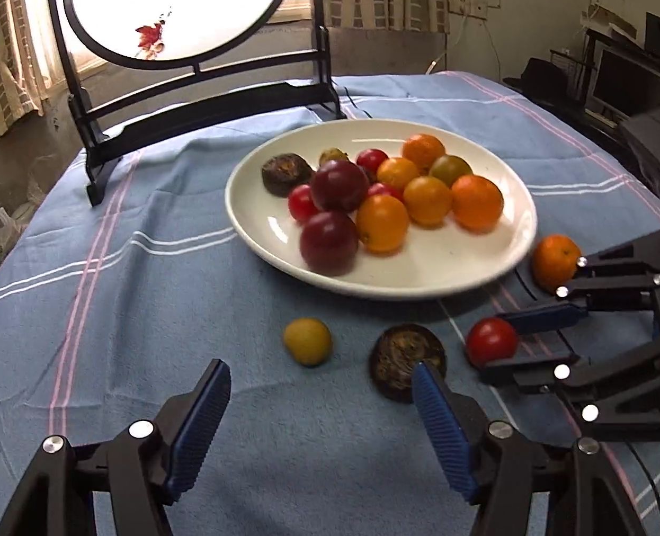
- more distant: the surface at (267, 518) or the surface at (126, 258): the surface at (126, 258)
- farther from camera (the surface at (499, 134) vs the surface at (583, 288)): the surface at (499, 134)
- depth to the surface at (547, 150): 37.7 cm
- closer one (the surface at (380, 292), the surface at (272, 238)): the surface at (380, 292)
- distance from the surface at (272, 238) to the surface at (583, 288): 21.1 cm
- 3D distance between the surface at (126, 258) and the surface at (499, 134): 49.1 cm
